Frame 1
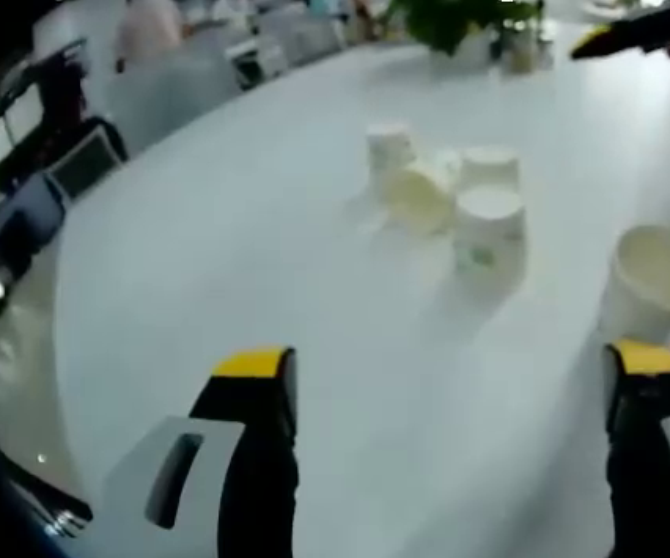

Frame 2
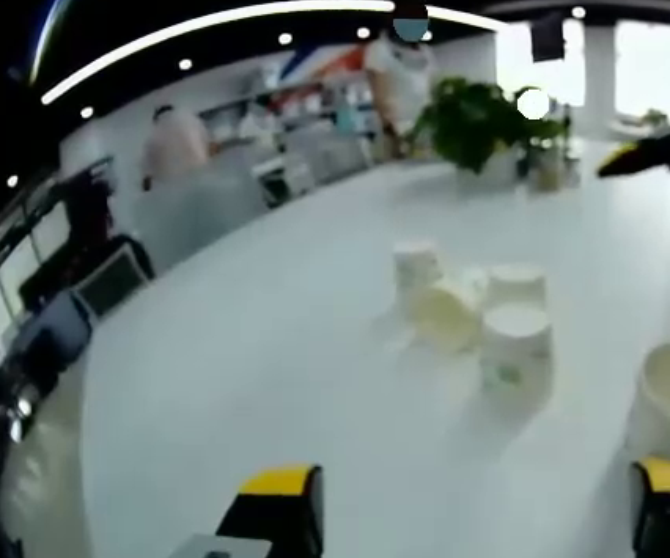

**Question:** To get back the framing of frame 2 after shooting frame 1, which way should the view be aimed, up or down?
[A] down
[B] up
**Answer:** [B] up

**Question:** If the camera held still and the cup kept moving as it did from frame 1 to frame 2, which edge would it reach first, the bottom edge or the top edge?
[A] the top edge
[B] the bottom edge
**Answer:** [B] the bottom edge

